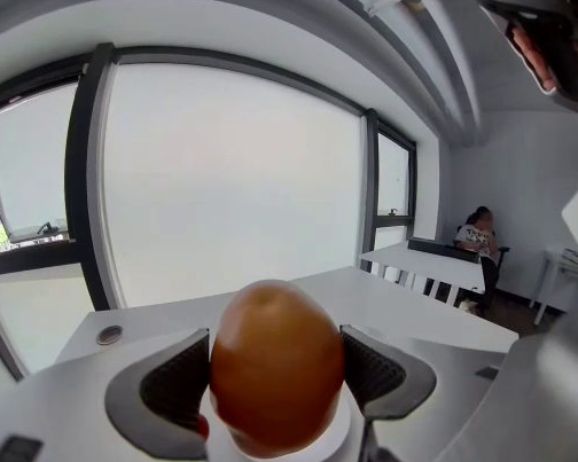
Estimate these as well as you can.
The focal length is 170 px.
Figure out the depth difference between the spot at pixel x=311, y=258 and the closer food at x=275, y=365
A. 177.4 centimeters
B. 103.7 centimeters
B
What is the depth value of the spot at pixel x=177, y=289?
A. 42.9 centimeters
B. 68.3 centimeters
B
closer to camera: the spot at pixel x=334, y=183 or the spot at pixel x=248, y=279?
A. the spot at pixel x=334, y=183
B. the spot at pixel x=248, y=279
B
